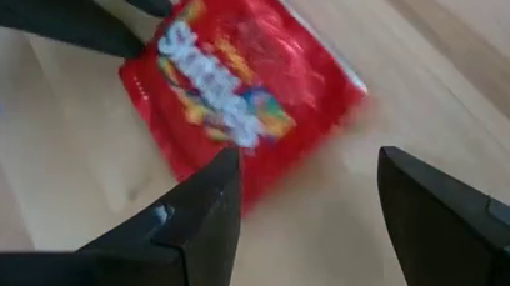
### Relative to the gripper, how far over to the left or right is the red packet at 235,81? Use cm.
2.6 cm to the left

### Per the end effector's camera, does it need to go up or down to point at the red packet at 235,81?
Up

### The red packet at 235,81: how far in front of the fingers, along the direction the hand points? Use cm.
About 3.8 cm

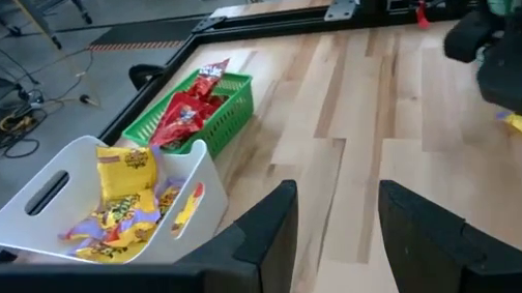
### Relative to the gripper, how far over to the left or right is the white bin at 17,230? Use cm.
30.5 cm to the left

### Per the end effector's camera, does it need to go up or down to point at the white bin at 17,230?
Down

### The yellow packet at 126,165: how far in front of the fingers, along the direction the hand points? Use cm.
About 22.9 cm

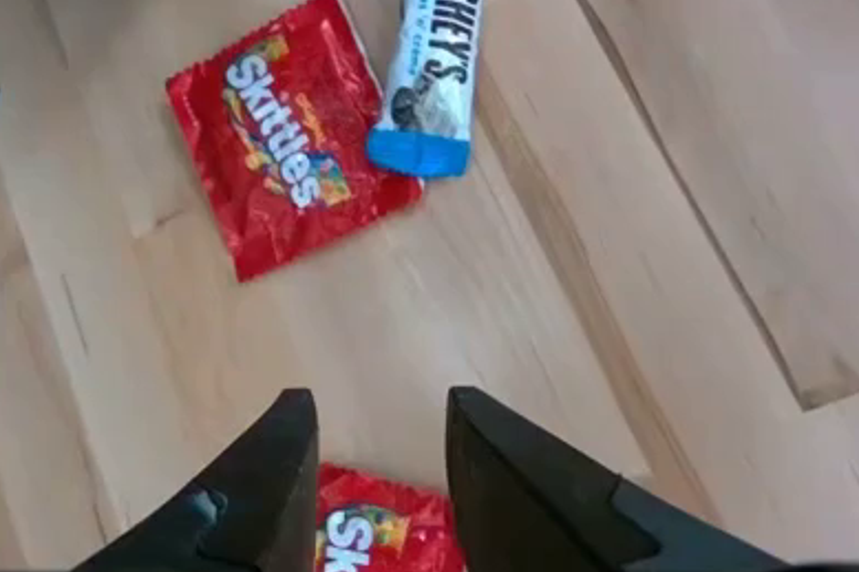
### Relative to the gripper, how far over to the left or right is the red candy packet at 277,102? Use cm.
2.9 cm to the left

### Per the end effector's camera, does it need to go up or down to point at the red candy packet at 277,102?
Up

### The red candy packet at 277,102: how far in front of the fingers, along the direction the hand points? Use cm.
About 16.1 cm

